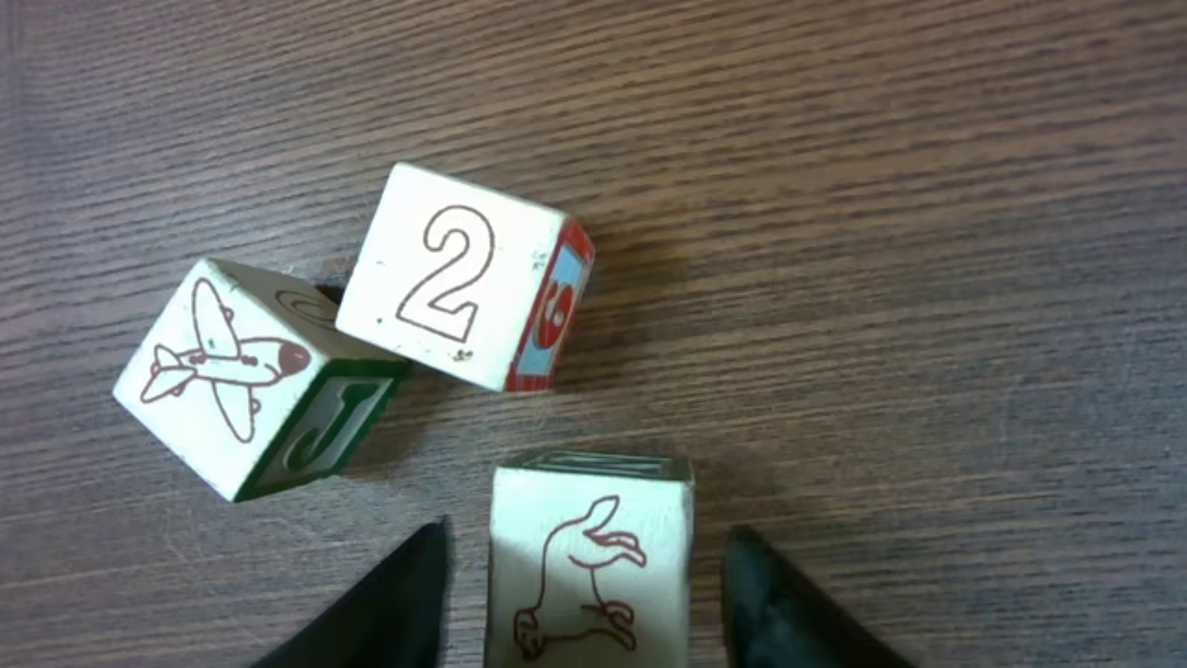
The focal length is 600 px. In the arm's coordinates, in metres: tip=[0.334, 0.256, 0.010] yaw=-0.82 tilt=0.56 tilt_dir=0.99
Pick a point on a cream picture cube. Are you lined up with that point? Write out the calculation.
Cream picture cube: pixel (590, 509)
Spot straight below the gripper: (586, 553)
Offset right in the picture ≈ 0.003 m
Offset up in the picture ≈ 0.009 m
Picture right, in the arm's axes = (cos(yaw), sin(yaw)) = (cos(-0.82), sin(-0.82)) = (0.682, -0.731)
Picture up, in the arm's axes = (-sin(yaw), cos(yaw)) = (0.731, 0.682)
Move = offset right × picture right + offset up × picture up = 0.003 × (0.682, -0.731) + 0.009 × (0.731, 0.682) = (0.009, 0.004) m
New position = tip + move = (0.334, 0.256) + (0.009, 0.004) = (0.343, 0.260) m
Length of the move = √(0.009² + 0.004²) = 0.010 m
Lined up (within 0.02 m)? 0.010 < 0.02, so yes
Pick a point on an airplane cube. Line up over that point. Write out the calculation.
Airplane cube: pixel (256, 390)
Spot straight below the gripper: (586, 553)
Offset right in the picture ≈ -0.052 m
Offset up in the picture ≈ 0.025 m
Picture right, in the arm's axes = (cos(yaw), sin(yaw)) = (cos(-0.82), sin(-0.82)) = (0.682, -0.731)
Picture up, in the arm's axes = (-sin(yaw), cos(yaw)) = (0.731, 0.682)
Move = offset right × picture right + offset up × picture up = -0.052 × (0.682, -0.731) + 0.025 × (0.731, 0.682) = (-0.017, 0.055) m
New position = tip + move = (0.334, 0.256) + (-0.017, 0.055) = (0.317, 0.311) m
Length of the move = √((-0.017)² + 0.055²) = 0.058 m
Lined up before the move (within 0.02 m)? 0.058 ≥ 0.02, so no
